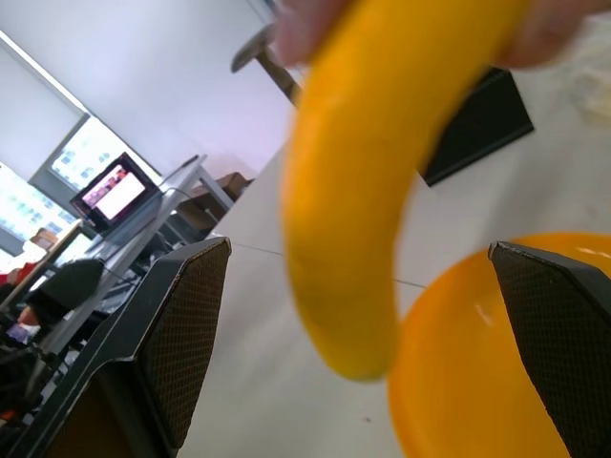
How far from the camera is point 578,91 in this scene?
36.2 cm

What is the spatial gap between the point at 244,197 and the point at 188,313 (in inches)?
29.21

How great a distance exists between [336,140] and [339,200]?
14 mm

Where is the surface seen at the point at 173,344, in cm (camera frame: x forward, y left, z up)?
(6.6, 2.2, -2.1)

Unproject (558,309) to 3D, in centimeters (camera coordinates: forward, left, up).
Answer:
(7.3, -5.1, -1.6)

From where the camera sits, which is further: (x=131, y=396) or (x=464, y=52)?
(x=464, y=52)

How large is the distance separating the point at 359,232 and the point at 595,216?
0.884ft

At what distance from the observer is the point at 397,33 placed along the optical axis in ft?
0.272

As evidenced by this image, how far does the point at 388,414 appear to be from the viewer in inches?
10.54

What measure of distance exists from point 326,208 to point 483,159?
36.0 centimetres

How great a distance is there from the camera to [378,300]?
0.092m

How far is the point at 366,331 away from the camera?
3.78 inches

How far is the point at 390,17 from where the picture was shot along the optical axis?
0.274 ft

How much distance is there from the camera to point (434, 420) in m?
0.234

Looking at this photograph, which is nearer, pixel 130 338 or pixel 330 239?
pixel 130 338

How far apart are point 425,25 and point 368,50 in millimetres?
13

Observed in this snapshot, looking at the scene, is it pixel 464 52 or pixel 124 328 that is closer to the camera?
pixel 124 328

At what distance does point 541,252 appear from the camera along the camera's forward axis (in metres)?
0.085

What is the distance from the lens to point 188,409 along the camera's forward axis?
0.234 ft

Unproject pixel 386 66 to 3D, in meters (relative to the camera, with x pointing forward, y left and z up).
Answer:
(0.083, -0.019, 0.036)

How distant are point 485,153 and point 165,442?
0.407 meters
